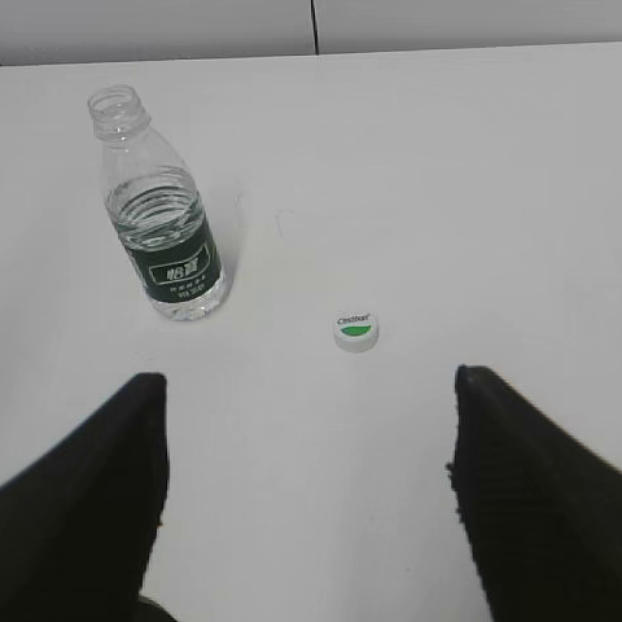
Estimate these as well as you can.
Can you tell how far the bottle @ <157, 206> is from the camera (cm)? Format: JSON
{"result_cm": 39}
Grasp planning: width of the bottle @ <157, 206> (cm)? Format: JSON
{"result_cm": 6}
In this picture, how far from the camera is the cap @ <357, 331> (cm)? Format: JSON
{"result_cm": 43}
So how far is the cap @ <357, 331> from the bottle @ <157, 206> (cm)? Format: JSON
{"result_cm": 15}
